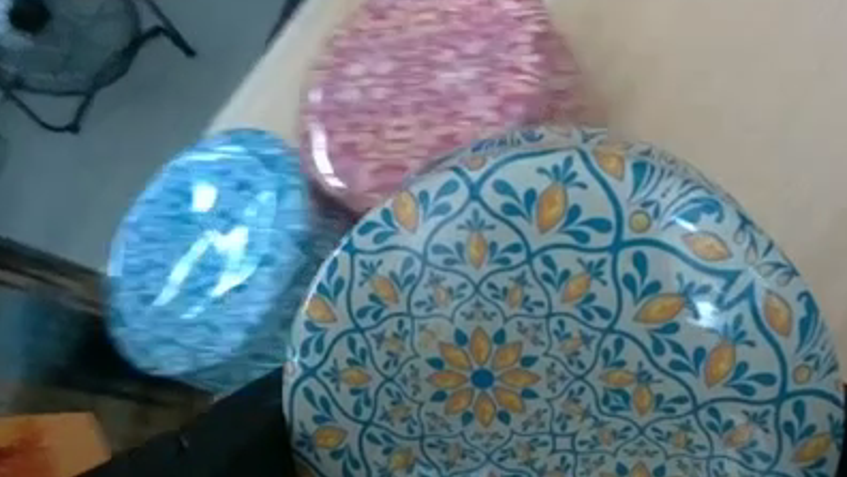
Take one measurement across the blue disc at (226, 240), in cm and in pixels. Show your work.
Actual size ≈ 5.8 cm
Edges: (158, 374), (278, 138)
Size in pixels = √((278 - 158)² + (374 - 138)²) = 265 px
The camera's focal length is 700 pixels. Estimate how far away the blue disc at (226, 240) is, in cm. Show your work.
Depth = focal length · actual size / size in pixels = 700 · 5.8 / 265 = 15.3 cm
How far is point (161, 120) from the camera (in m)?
2.008
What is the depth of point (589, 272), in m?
0.073
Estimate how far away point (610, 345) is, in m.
0.074
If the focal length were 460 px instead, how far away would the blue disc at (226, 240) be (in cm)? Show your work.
Depth = focal length · actual size / size in pixels = 460 · 5.8 / 265 = 10.1 cm
